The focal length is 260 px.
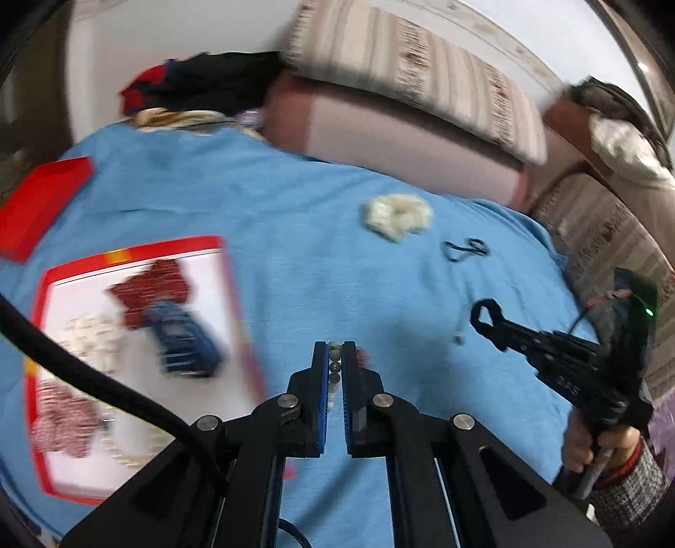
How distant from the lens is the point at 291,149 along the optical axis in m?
0.518

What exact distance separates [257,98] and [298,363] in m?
0.600

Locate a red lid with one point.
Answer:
(38, 202)

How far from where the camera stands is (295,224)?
0.362m

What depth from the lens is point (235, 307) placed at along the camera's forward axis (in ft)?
0.848

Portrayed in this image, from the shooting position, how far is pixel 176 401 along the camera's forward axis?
179 mm

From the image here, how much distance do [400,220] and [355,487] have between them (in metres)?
0.363

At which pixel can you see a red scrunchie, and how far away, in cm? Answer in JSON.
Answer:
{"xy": [152, 291], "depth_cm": 20.8}

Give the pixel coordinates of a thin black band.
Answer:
[464,249]

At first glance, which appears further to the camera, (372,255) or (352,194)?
(352,194)

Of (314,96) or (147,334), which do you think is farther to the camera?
(314,96)

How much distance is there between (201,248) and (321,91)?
42.8cm

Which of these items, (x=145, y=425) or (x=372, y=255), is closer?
(x=145, y=425)

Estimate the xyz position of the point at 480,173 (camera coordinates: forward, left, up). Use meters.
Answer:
(0.580, -0.393, 0.295)

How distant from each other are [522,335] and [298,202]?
35.3 cm

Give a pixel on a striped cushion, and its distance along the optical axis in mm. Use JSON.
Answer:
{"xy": [422, 72], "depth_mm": 394}

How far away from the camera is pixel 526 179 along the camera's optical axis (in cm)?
62.3

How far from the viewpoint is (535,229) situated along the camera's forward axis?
0.602 m

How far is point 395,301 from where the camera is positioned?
32.8cm

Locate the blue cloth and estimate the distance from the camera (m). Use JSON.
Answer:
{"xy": [295, 202], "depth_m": 0.391}

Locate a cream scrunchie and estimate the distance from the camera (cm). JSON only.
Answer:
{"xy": [397, 215], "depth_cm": 39.7}

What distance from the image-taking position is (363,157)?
0.542m

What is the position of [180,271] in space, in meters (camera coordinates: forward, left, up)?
(0.239, 0.164, 0.012)
